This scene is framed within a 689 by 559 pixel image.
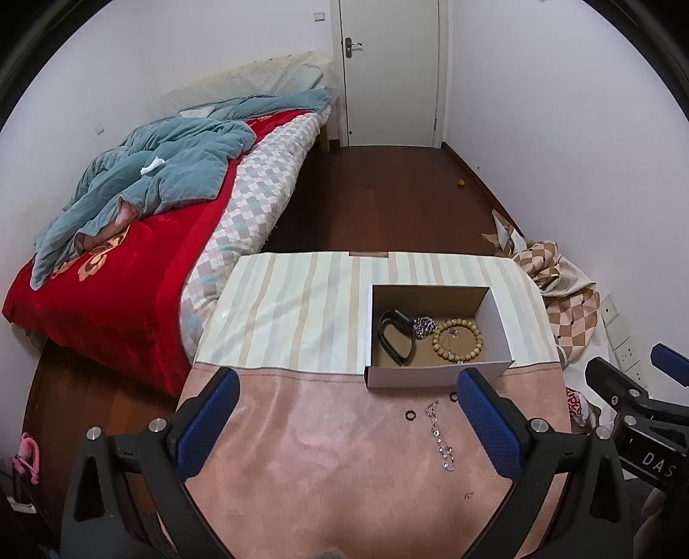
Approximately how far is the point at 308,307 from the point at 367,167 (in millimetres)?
1678

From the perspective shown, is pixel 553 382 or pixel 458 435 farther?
pixel 553 382

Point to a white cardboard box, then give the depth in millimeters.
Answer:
[435, 375], 285 millimeters

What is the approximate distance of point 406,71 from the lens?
155.7cm

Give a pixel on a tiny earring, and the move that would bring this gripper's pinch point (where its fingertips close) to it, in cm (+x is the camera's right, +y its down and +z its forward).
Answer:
(468, 496), offset (14.5, 20.8, 8.9)

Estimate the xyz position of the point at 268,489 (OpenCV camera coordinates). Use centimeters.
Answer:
(-9.2, 23.4, 23.8)

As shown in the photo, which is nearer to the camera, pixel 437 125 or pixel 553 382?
pixel 553 382

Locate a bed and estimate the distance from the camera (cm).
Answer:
(129, 241), 49.8 cm

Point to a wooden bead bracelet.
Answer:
(457, 342)

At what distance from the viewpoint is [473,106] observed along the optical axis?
1.33 meters

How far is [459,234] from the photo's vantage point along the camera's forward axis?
124.0cm

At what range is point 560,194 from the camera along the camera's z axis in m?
0.76

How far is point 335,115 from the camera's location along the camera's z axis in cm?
190.2

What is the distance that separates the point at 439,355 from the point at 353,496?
0.721 feet

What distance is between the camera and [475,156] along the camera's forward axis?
1513 mm

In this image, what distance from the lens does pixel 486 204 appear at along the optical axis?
1.44m

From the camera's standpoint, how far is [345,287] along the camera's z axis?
0.44 m

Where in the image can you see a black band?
(394,338)

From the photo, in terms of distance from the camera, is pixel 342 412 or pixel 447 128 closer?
pixel 342 412

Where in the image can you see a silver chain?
(439, 434)

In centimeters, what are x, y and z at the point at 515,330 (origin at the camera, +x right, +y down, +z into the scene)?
(27.3, 6.2, 36.3)

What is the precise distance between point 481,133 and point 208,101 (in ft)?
7.09

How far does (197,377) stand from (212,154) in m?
0.64
